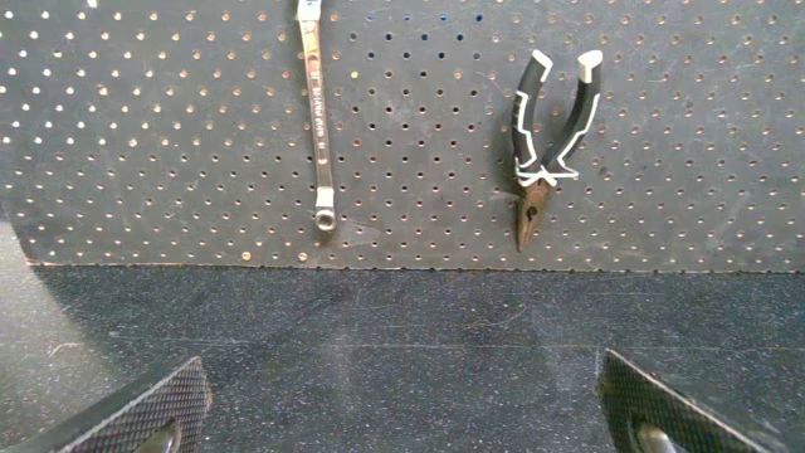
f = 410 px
* **fingertip approach offset of the pegboard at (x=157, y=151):** 10 inches
* **the pale-handled metal pliers at (x=537, y=170) L/R of the gripper:** right
* **TCP to the pale-handled metal pliers at (x=537, y=170) along tool axis:** 9 inches
